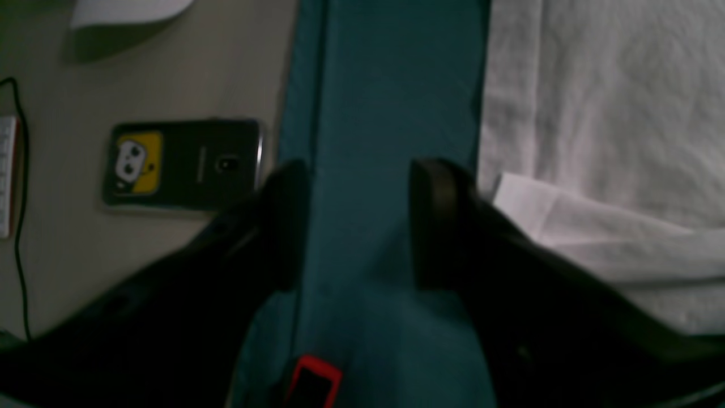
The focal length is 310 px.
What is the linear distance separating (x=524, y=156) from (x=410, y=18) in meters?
0.120

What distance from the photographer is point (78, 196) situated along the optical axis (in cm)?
29.1

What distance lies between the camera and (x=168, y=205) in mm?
236

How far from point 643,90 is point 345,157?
17.2 cm

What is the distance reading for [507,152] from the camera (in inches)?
7.01

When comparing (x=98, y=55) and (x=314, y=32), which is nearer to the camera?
(x=314, y=32)

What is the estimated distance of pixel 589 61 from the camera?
17.2cm

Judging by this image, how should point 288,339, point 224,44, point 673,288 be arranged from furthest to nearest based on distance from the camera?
point 224,44, point 288,339, point 673,288

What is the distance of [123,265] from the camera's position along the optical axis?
25.9cm

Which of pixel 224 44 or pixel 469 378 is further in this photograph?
pixel 224 44

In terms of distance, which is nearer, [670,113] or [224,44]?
[670,113]

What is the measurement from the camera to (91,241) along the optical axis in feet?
0.907

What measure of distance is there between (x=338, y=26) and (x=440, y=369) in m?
0.237

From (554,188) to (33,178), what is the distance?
18.95 inches

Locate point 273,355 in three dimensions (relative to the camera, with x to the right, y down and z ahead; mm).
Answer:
(-64, 99, 206)

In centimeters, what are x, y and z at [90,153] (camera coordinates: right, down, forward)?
(-26.7, -5.1, 29.3)

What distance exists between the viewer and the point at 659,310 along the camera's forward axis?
14.9cm

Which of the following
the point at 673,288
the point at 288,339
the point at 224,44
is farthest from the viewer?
the point at 224,44

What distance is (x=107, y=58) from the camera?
305 millimetres

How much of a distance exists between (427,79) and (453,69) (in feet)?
0.056

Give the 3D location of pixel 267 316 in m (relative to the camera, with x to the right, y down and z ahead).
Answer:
(-0.070, 0.075, 0.211)

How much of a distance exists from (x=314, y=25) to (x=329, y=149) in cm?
9.8

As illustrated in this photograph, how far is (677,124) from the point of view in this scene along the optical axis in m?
0.157
